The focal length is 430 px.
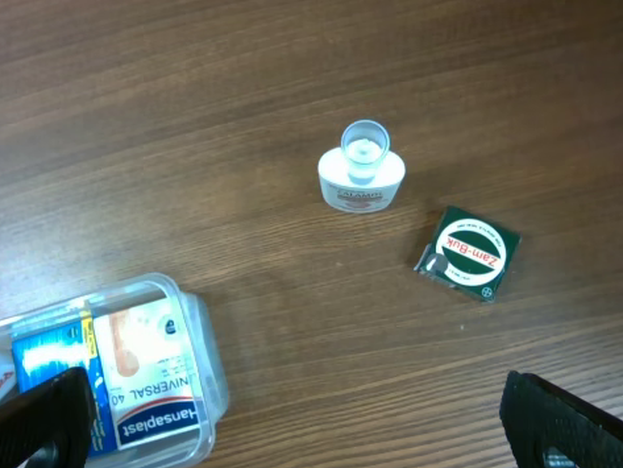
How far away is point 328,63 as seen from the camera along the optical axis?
0.429 metres

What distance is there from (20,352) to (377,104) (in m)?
0.392

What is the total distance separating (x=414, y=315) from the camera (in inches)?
14.92

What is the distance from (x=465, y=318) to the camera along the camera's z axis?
1.232 ft

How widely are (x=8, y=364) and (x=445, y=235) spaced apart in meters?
0.407

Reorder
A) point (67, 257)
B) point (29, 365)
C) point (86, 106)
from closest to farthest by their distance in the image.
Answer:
point (29, 365) → point (67, 257) → point (86, 106)

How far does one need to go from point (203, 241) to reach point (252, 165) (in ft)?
0.287

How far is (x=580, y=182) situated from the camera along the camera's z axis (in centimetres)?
38.9

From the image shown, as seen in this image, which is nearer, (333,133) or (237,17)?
(333,133)

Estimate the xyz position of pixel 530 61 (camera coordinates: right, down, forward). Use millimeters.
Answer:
(213, -168, 414)

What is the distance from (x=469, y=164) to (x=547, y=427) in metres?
0.352

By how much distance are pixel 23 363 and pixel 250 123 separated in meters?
0.295

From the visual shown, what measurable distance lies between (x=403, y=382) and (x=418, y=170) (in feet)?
0.630

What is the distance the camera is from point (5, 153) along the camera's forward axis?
1.439 feet

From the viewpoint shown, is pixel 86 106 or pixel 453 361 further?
pixel 86 106

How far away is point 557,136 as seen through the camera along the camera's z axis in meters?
0.399

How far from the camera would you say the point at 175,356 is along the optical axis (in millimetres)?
345

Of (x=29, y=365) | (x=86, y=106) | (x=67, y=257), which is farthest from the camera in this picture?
(x=86, y=106)

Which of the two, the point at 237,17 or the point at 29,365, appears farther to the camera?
the point at 237,17

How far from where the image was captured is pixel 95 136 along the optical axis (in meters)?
0.434

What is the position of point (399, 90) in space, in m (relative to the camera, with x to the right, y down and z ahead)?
(0.087, -0.141, 0.419)

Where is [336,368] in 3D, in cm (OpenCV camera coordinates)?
(2.2, 11.8, 37.6)

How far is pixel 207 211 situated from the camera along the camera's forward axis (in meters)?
0.411
